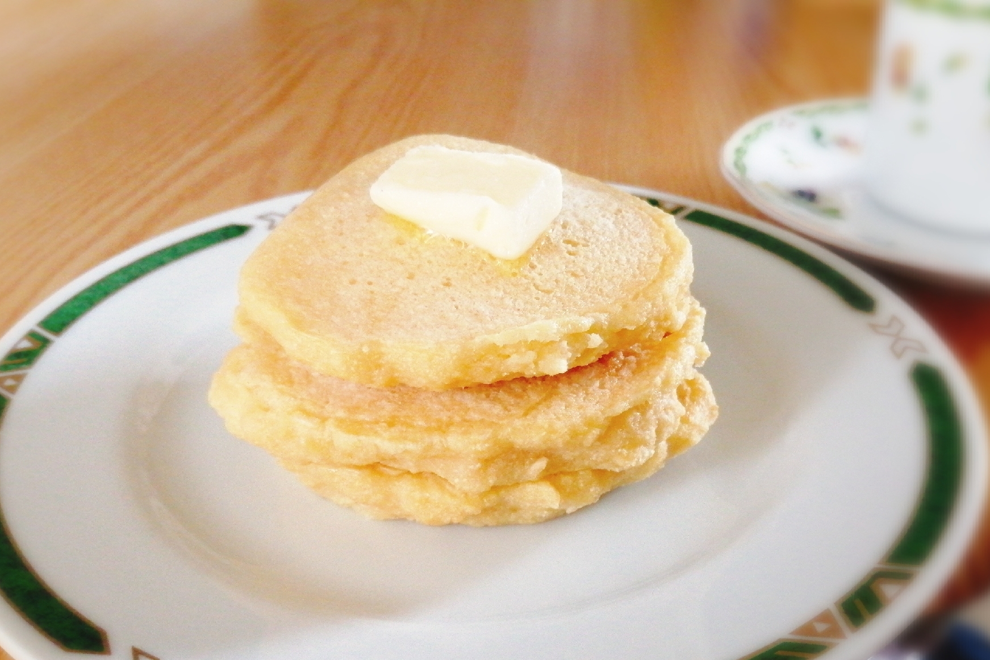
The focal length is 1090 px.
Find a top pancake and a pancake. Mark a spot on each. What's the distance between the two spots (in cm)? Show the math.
Top pancake: at (461, 289), depth ≈ 23.4 cm
Pancake: at (471, 414), depth ≈ 22.5 cm
Gap across the image ≈ 2.7 cm
Depth gap = 23.4 - 22.5 = 0.9 cm
Straight-line distance = √(gap across the image² + depth gap²) = √(2.7² + 0.9²) = 2.8 cm
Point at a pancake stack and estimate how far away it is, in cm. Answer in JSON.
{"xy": [468, 354], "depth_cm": 21.8}
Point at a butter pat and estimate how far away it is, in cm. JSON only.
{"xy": [472, 195], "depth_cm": 23.5}
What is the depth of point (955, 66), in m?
0.217
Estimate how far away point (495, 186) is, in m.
0.237
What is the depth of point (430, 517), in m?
0.233
